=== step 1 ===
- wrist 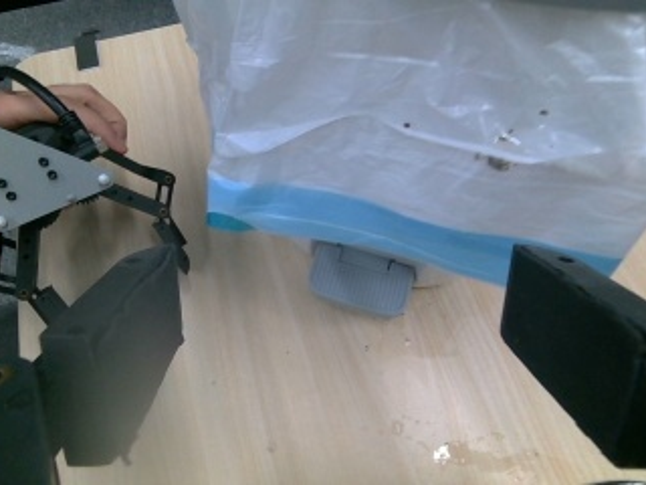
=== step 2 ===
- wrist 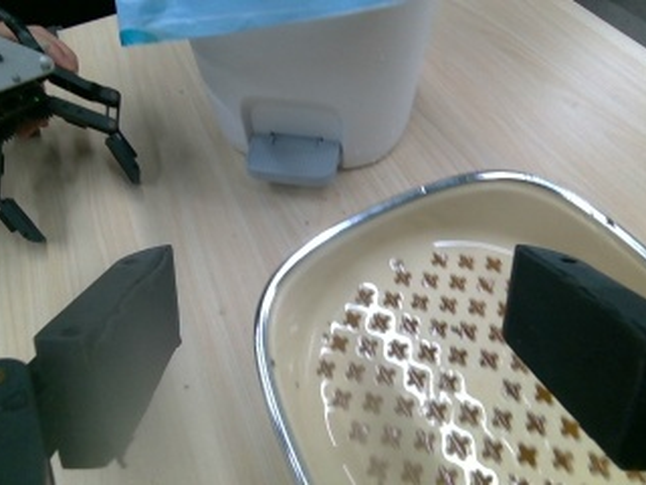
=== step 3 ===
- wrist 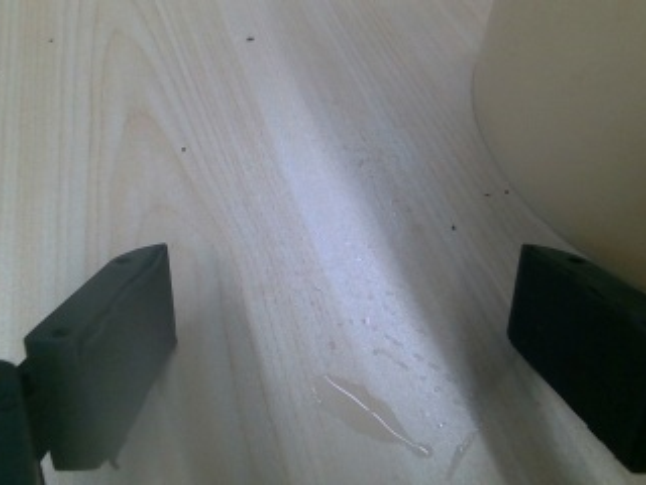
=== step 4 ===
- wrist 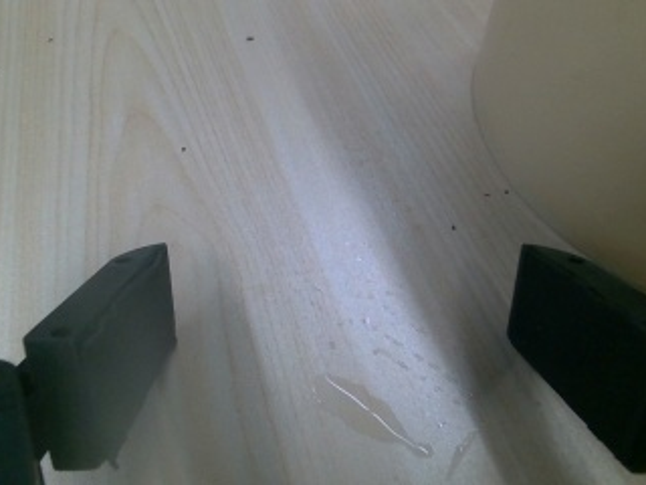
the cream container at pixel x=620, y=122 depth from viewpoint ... 4 inches
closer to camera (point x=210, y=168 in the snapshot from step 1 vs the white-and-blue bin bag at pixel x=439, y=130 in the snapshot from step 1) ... the white-and-blue bin bag at pixel x=439, y=130 in the snapshot from step 1
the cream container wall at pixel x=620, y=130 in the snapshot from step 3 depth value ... 4 inches
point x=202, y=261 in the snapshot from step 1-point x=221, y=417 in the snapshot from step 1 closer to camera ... point x=221, y=417 in the snapshot from step 1
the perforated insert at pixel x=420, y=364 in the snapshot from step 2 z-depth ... 7 inches
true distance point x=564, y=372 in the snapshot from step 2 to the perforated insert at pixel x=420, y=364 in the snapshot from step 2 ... 3 inches
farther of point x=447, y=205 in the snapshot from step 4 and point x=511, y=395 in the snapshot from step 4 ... point x=447, y=205 in the snapshot from step 4
